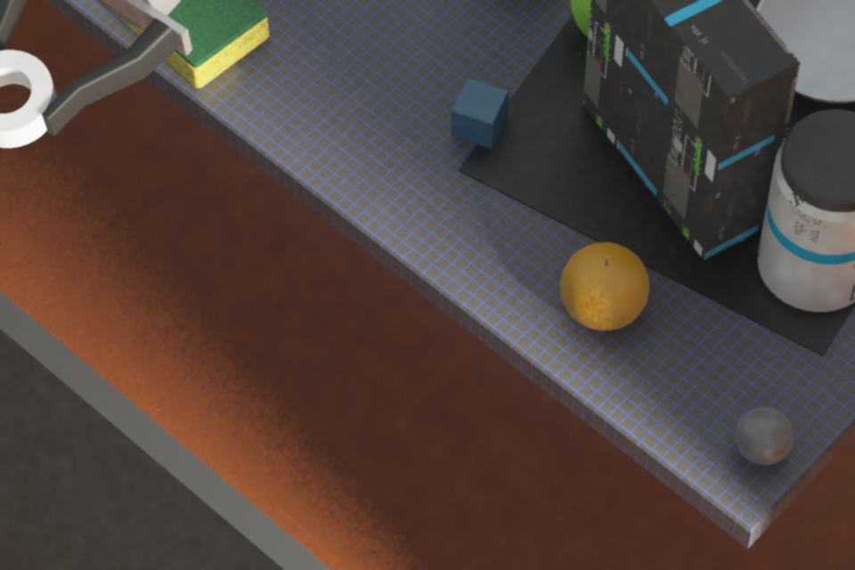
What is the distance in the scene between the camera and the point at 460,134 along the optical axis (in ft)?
6.677

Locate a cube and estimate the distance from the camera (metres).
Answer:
[479, 113], 2.011 metres

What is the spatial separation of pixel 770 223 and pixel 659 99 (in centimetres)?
11.8

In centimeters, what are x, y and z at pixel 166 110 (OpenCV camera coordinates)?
(-28.7, -19.2, 296.8)

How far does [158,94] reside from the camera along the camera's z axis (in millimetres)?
2979

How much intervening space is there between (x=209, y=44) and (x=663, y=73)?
36.9cm

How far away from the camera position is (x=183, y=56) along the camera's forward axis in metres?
2.045

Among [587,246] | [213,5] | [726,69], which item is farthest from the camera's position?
[213,5]

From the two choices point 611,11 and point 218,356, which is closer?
point 611,11

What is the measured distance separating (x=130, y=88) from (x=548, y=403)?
60.3 centimetres

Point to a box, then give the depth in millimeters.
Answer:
(694, 107), 1866 millimeters

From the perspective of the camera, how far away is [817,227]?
1860 millimetres

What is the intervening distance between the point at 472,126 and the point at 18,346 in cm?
41.2

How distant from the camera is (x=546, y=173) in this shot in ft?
6.638

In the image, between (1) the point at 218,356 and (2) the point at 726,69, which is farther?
(1) the point at 218,356

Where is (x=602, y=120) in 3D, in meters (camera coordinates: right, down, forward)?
(0.132, -0.124, 2.034)

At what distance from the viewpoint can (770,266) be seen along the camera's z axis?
6.367 ft

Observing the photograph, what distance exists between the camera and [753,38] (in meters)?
1.831

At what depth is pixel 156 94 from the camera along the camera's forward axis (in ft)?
9.774
